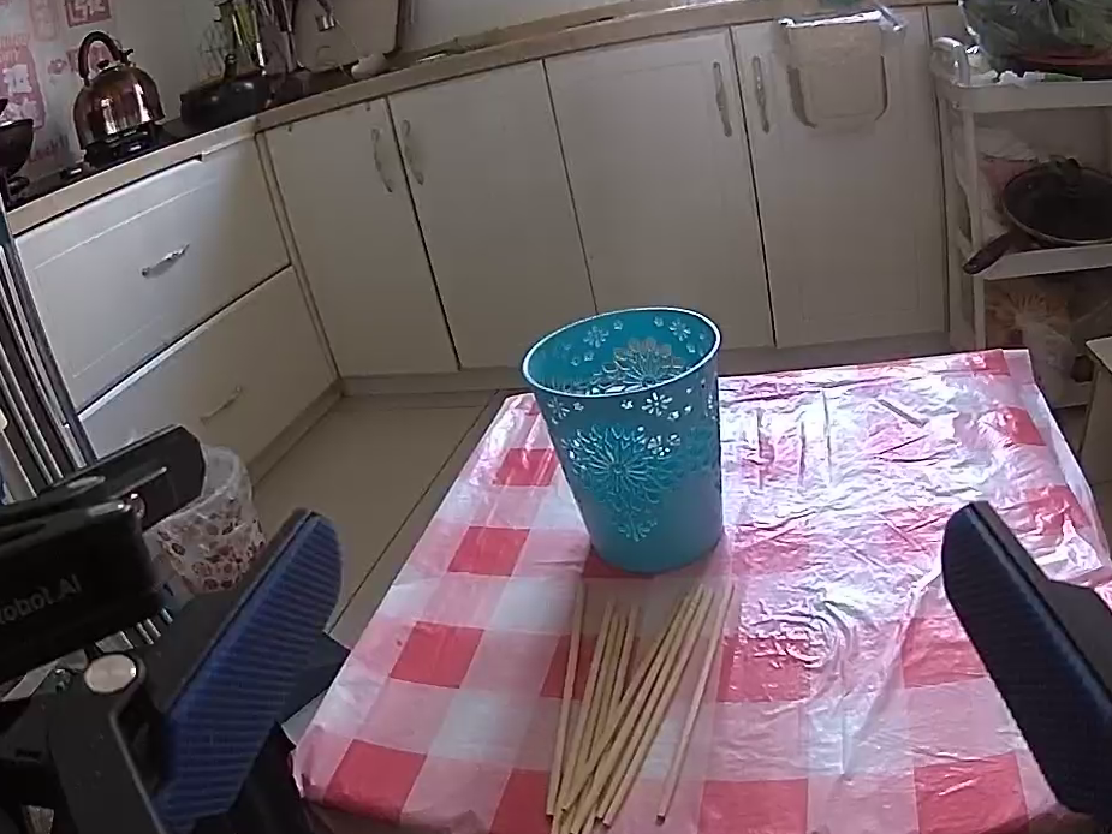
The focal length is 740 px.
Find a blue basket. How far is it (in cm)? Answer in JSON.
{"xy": [631, 483], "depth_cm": 47.1}
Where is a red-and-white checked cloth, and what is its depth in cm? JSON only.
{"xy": [866, 809], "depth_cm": 29.6}
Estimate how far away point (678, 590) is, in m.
0.489
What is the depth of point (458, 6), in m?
1.896
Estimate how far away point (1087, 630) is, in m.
0.078
